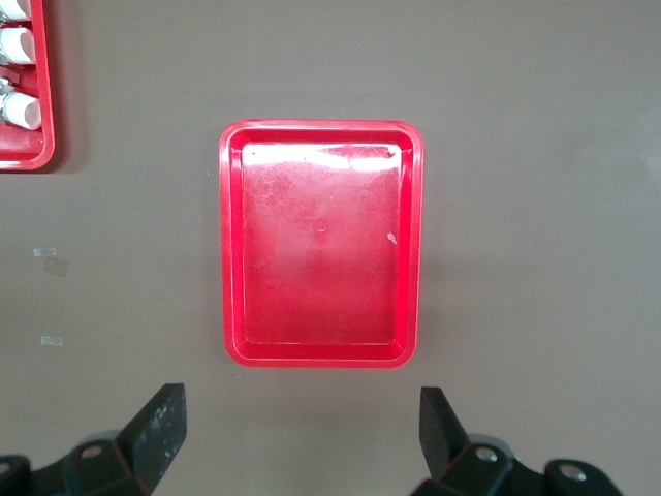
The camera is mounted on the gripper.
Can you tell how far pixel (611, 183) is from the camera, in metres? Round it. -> 0.55 m.
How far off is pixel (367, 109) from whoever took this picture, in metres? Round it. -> 0.54 m.
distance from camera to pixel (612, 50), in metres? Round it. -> 0.52 m.
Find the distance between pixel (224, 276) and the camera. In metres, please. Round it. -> 0.54 m.
